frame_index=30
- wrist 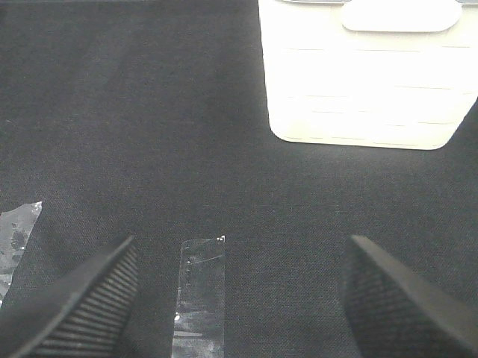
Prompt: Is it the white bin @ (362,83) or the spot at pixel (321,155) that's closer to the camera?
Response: white bin @ (362,83)

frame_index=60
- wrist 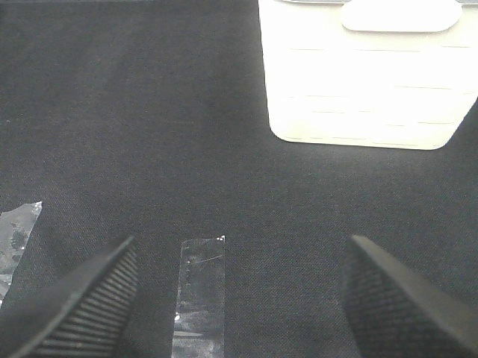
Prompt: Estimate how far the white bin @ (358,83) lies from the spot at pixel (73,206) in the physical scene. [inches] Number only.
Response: 13.7

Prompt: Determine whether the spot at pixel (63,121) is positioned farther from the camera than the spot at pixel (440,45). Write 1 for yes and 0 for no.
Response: 1

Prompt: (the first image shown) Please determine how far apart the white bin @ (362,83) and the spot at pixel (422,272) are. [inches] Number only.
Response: 7.8

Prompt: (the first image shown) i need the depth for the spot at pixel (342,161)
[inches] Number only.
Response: 18.2

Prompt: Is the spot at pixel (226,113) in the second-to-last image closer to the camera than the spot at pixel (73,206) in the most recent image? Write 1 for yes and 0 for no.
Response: 0

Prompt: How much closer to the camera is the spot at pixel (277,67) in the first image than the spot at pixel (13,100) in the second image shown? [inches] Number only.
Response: 6.4

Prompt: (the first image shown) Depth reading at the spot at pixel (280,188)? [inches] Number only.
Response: 17.3

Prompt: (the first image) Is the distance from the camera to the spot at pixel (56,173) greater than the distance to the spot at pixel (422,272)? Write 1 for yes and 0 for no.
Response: 1

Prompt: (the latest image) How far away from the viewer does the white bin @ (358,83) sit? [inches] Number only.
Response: 15.5

